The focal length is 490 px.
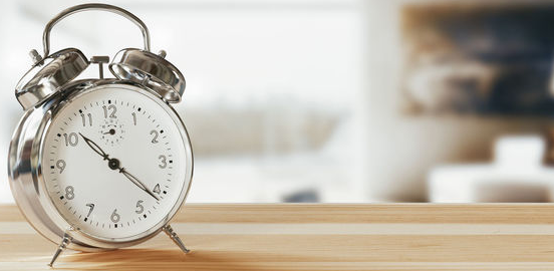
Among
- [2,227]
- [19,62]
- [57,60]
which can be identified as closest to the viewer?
[57,60]

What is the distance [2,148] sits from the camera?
4.01 metres

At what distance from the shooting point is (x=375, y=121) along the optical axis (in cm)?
427

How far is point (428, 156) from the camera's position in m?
4.28

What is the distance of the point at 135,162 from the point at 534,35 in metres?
4.66

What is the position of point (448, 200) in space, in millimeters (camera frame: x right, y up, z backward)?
(1221, -462, -3480)

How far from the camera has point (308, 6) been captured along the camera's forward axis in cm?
445

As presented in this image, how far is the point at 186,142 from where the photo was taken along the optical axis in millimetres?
414

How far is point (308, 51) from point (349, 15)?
50 cm

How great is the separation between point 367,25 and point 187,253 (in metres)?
4.12

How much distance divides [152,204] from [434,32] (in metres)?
4.26

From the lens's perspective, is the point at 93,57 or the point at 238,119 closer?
the point at 93,57

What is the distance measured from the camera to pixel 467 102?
426 cm

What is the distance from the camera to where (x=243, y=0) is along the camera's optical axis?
4.44 m

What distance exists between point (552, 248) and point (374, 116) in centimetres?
392

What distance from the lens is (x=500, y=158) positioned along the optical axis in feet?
12.8

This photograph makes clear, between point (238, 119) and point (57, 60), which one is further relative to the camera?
point (238, 119)

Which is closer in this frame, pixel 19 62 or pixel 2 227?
pixel 2 227

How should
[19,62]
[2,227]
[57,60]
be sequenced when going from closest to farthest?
[57,60], [2,227], [19,62]

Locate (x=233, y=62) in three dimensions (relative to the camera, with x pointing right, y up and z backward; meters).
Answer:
(-0.41, 0.68, -4.51)

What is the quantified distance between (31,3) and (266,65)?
2.07m

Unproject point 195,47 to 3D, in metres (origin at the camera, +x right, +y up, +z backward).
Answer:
(-0.76, 0.81, -4.50)

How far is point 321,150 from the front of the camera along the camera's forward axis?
15.3 ft
